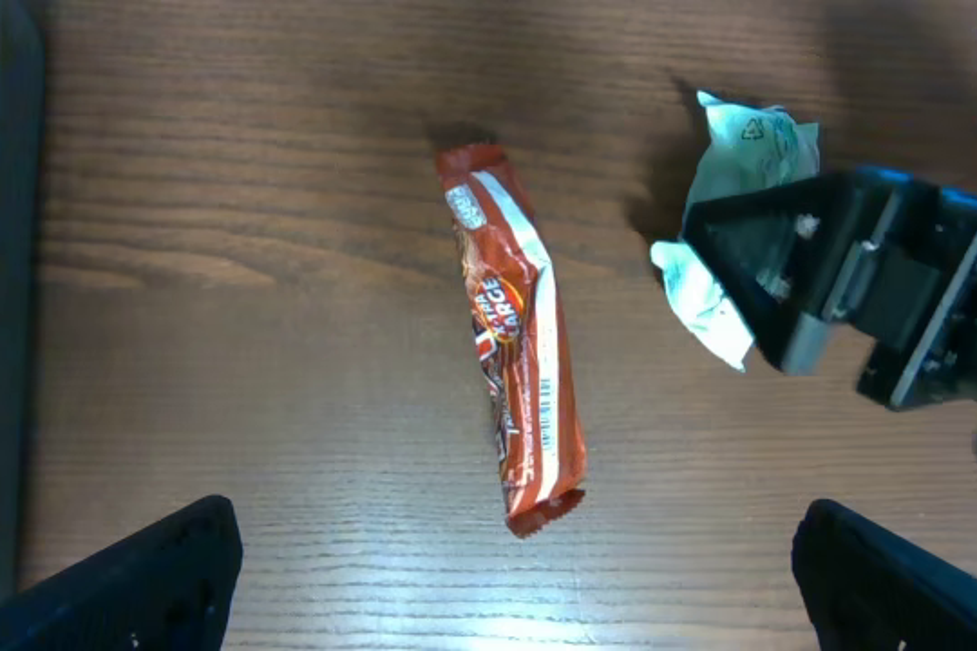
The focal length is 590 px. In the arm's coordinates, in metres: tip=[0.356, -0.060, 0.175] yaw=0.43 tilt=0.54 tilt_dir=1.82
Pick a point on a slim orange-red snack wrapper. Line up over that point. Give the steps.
Slim orange-red snack wrapper: pixel (511, 281)
Where the gripper would land: (471, 425)
Offset right in the image ~ 0.016 m
Offset up in the image ~ 0.065 m
Image right, in the arm's axes = (cos(yaw), sin(yaw)) = (cos(0.43), sin(0.43)) = (0.909, 0.417)
Image up, in the arm's axes = (-sin(yaw), cos(yaw)) = (-0.417, 0.909)
Move = offset right * image right + offset up * image up = 0.016 * (0.909, 0.417) + 0.065 * (-0.417, 0.909) = (-0.013, 0.066) m
Target = tip + move = (0.356, -0.060) + (-0.013, 0.066) = (0.343, 0.006) m
Length of the move = sqrt((-0.013)**2 + 0.066**2) = 0.067 m
Lined up already (within 0.02 m)? 0.067 >= 0.02, so no
